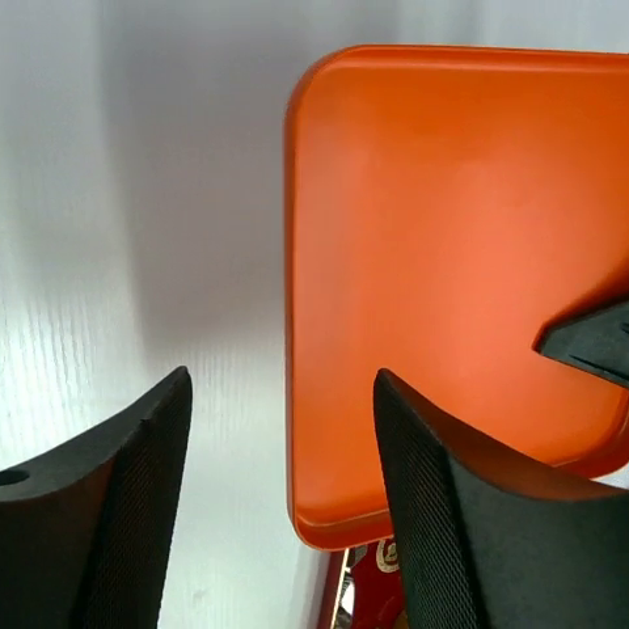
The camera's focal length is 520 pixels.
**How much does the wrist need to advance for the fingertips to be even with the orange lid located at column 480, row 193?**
7.4 centimeters

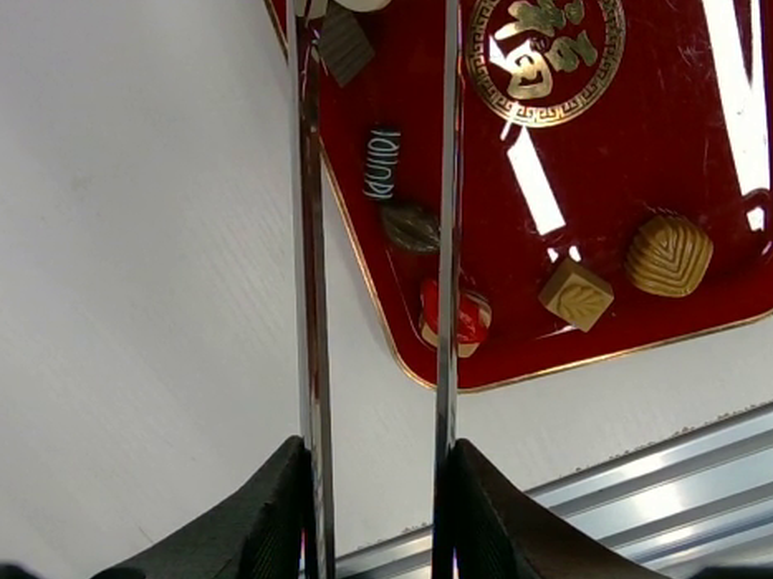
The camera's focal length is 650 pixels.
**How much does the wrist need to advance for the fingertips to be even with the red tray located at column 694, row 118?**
14.0 centimeters

